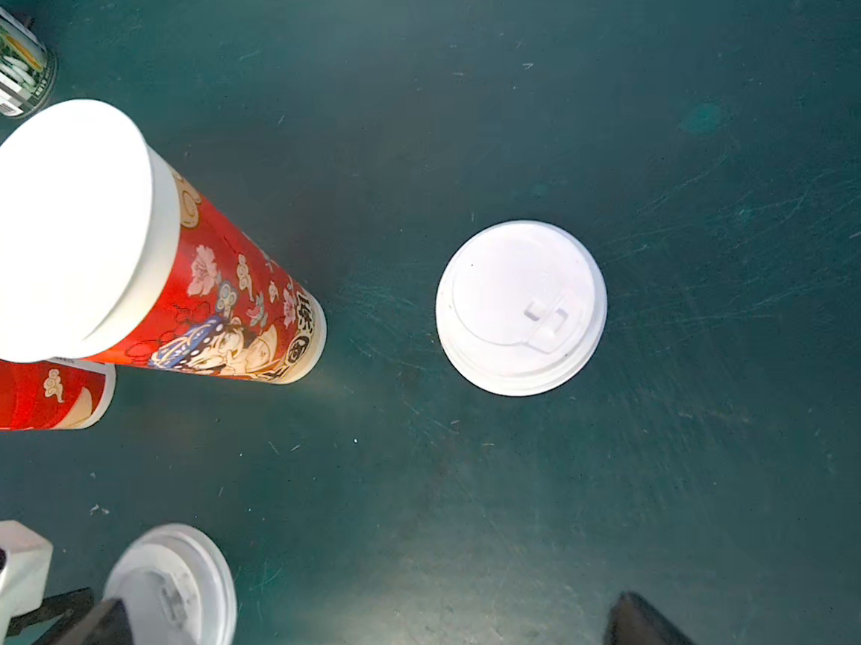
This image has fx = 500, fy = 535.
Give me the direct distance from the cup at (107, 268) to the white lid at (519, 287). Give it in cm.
20.1 cm
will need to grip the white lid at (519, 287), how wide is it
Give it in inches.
3.5 in
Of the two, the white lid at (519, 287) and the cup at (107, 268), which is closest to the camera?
The cup
